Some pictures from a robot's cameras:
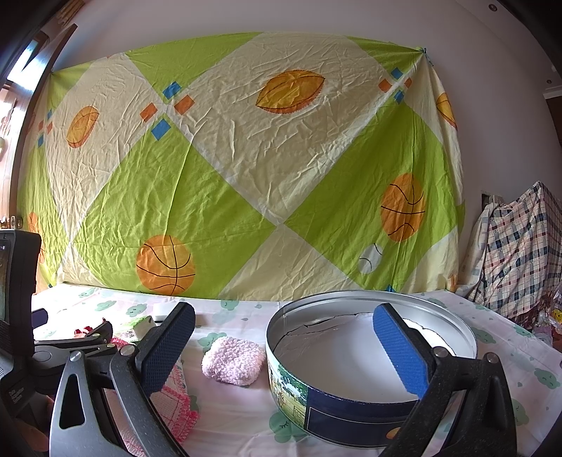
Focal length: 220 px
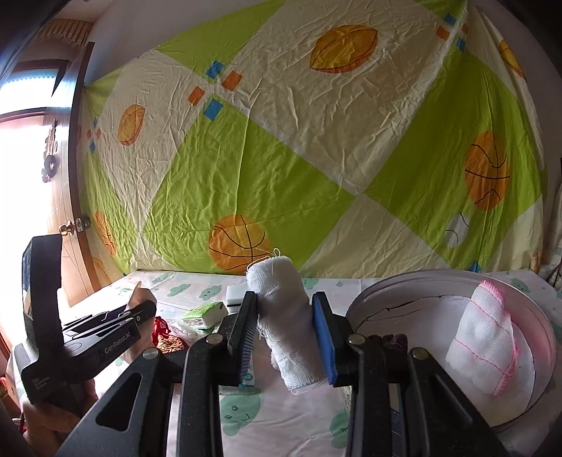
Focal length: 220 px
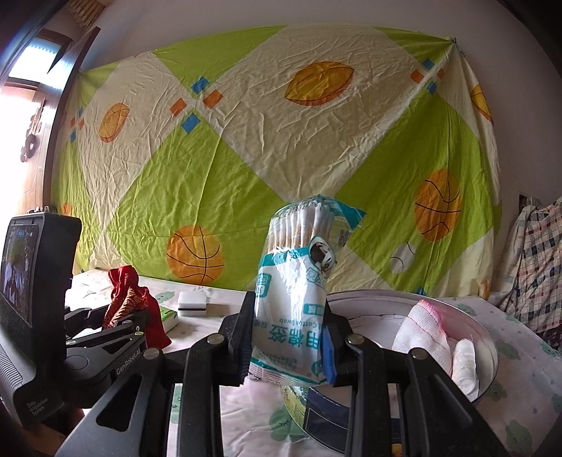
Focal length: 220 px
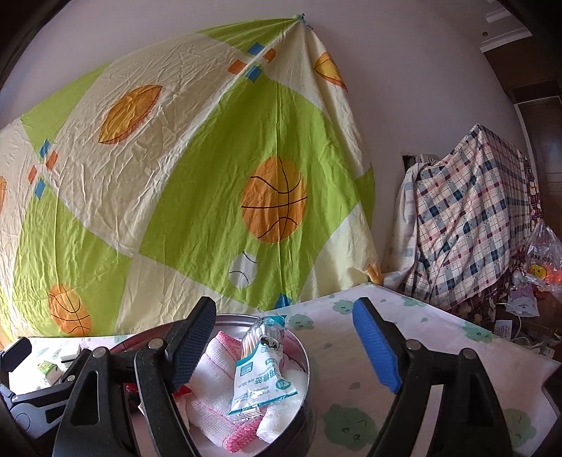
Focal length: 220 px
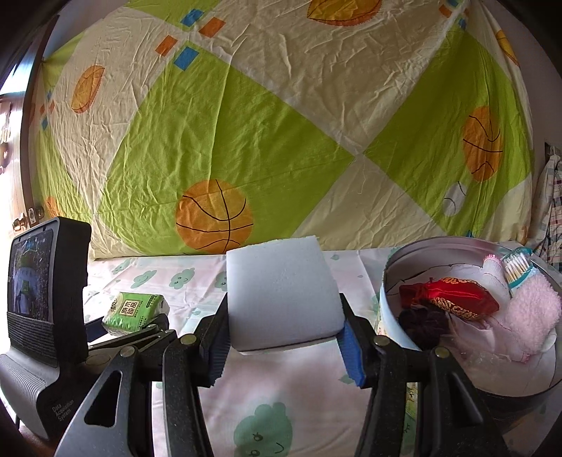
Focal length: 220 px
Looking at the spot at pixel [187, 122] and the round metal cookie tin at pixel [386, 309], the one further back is the spot at pixel [187, 122].
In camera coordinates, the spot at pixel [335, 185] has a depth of 13.2 inches.
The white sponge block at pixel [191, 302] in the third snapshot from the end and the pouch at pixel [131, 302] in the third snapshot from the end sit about 8.0 inches from each other.
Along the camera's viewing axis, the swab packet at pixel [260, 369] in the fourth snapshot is 6.9 inches out.
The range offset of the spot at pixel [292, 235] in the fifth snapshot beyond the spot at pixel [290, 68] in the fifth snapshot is 5.8 inches.
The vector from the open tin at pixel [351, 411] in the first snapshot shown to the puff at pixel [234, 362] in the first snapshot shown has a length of 6.0 inches.
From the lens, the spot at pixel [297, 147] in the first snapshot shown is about 15.8 inches away.
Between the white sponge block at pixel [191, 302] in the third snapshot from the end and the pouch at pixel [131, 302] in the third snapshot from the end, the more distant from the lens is the white sponge block.
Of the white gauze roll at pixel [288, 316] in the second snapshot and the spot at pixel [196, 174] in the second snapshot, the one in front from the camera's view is the white gauze roll at pixel [288, 316] in the second snapshot.
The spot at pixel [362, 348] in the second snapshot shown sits 2.7 inches from the camera.
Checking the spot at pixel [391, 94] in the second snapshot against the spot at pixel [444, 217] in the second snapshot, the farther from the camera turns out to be the spot at pixel [444, 217] in the second snapshot.
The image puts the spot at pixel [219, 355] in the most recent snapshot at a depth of 2.9 inches.
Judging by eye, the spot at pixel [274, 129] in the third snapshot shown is 15.0 inches from the camera.
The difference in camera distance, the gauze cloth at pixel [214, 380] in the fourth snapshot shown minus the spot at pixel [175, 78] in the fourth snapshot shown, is -5.2 inches.
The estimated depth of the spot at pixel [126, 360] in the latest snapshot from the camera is 2.0 inches.
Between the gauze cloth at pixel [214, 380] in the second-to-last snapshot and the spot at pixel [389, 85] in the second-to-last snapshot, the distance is 31.3 inches.
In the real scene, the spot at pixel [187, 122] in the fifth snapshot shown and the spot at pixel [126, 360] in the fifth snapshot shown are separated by 13.4 inches, point to point.
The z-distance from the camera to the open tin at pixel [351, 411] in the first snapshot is 4.6 inches.
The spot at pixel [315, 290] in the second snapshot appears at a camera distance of 15.9 inches.
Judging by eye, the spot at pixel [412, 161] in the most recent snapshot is 12.3 inches from the camera.
